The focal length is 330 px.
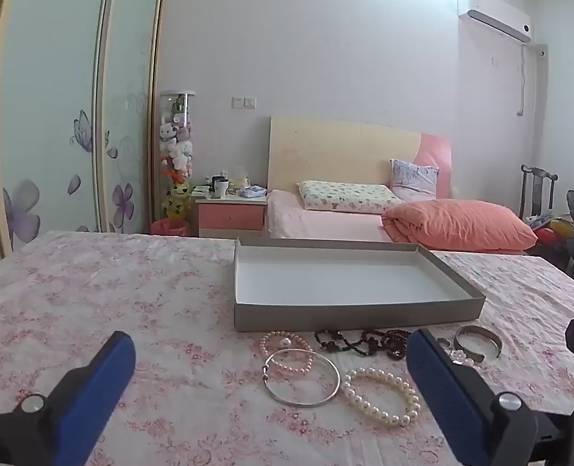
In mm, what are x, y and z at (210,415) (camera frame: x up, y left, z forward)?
(-142, 59, 221)

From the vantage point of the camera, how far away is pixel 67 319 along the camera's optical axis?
12.01 inches

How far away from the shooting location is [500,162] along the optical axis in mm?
2541

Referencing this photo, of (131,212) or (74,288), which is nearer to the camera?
(74,288)

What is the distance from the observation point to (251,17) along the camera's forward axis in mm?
2021

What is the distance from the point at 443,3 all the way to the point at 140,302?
3072 millimetres

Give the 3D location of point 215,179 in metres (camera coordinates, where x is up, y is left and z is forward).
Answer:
(0.367, 0.490, 2.192)

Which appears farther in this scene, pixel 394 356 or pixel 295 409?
pixel 394 356

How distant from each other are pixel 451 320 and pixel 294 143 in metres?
2.059

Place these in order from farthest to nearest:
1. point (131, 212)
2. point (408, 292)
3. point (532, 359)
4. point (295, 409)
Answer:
point (131, 212), point (408, 292), point (532, 359), point (295, 409)

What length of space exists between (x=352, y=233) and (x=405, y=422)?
1452 millimetres

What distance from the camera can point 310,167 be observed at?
233.6 centimetres

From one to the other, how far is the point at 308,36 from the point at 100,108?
5.115ft

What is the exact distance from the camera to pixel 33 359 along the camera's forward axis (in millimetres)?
231

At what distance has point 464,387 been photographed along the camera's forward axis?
71mm

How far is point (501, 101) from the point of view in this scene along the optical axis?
2365mm

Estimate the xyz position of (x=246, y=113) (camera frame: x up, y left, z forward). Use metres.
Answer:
(0.866, 0.286, 2.253)

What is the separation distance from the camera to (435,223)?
4.269 ft

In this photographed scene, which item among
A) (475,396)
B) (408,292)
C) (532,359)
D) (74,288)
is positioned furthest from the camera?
(408,292)

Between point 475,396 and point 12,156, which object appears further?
point 12,156

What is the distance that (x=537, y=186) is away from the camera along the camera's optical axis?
2.155m

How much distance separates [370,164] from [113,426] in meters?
2.394

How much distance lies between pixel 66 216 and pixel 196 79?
144.0cm
